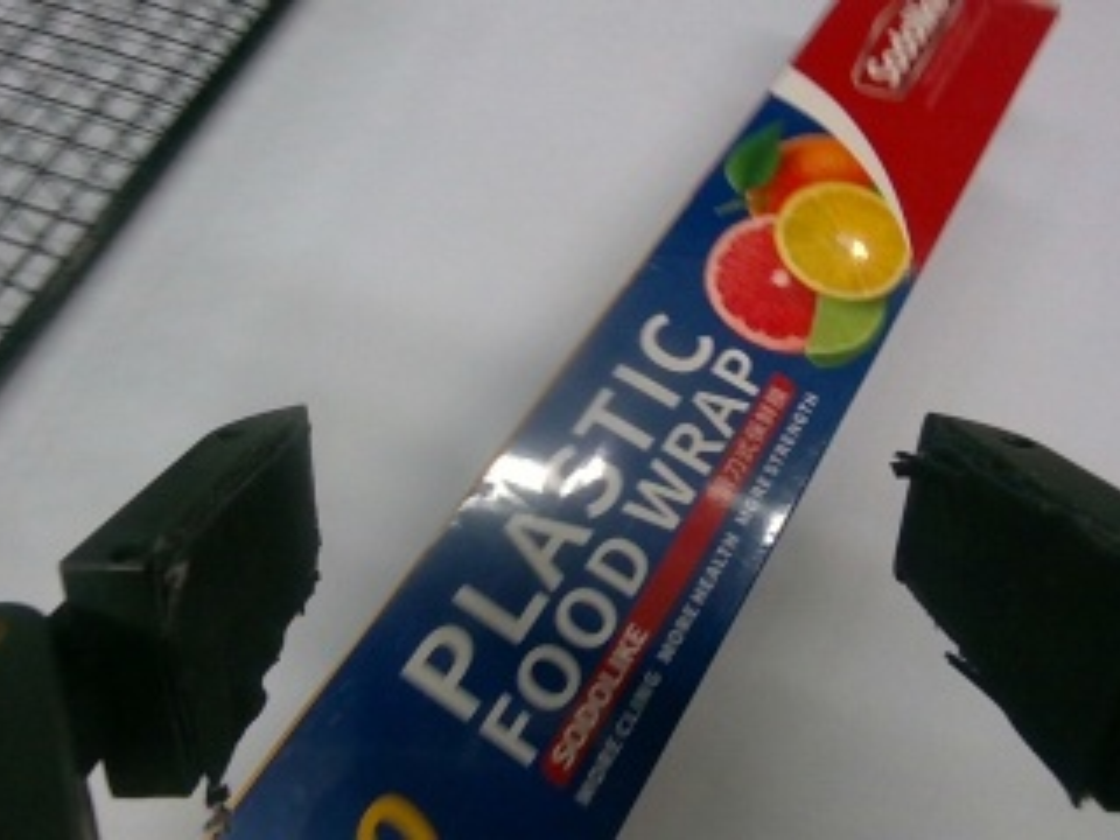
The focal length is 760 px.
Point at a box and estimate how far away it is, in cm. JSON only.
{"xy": [484, 729], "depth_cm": 12.0}
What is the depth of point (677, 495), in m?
0.14
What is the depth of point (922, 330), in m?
0.22
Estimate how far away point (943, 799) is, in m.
0.17
